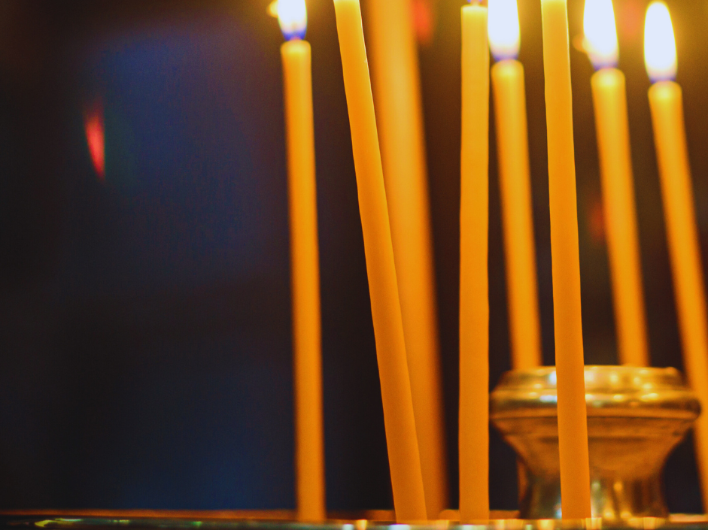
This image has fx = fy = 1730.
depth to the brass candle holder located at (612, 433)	39.9 cm.
